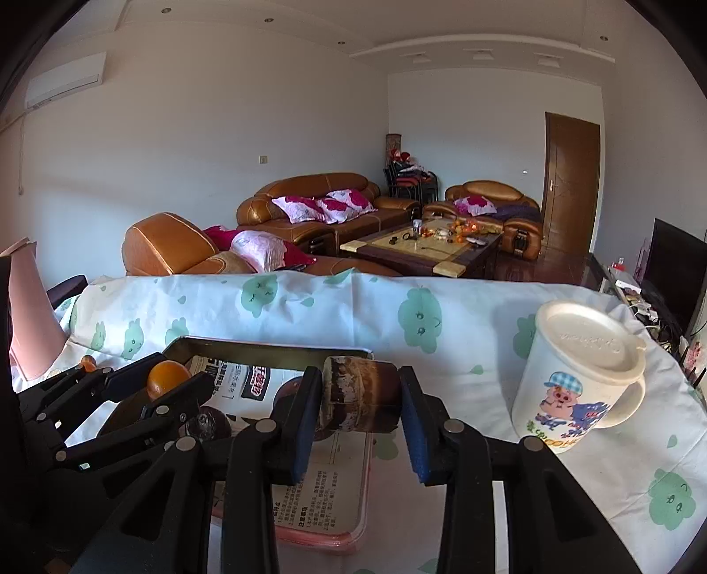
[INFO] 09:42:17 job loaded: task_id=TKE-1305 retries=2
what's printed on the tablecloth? It has pale green cartoon-like shapes and small leaves on a white background.
Relative to the camera, is the lidded cartoon mug located at (579, 375) nearer than the surface at (316, 303)? yep
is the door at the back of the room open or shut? The door is shut.
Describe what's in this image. A black gripper holds a brown cylindrical object over a tray on a cloth-covered table, with a cartoon mug to the right and a living room with brown leather sofas behind.
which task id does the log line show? TKE-1305
Find the distance between the surface at (130, 260) and the lidded cartoon mug located at (579, 375). (in centimetres) Digits only. 196.3
